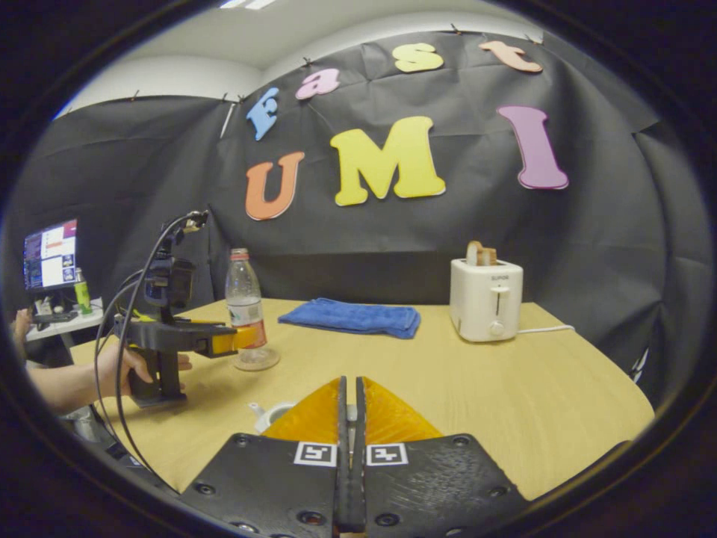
the spot at column 272, row 300 depth estimate	854 mm.
the spot at column 347, row 320 depth estimate	566 mm.
the teapot near column 269, row 415 depth estimate	167 mm.
the spot at column 510, row 341 depth estimate	390 mm.
